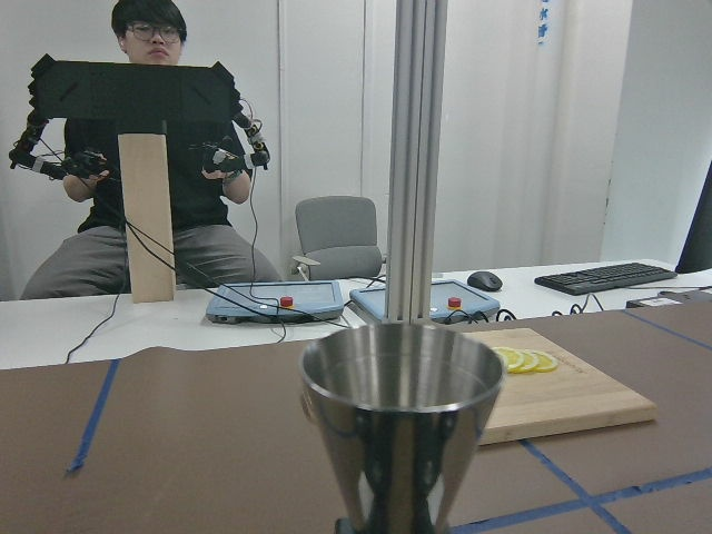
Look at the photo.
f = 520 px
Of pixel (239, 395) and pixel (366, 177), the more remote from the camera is pixel (366, 177).
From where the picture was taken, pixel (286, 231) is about 2657 mm away.
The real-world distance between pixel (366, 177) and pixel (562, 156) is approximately 996 mm.
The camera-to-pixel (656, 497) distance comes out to 419 mm.
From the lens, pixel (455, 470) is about 192 mm away.
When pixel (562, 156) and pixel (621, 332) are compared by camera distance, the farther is pixel (562, 156).
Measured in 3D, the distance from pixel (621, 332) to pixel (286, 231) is 2035 mm.
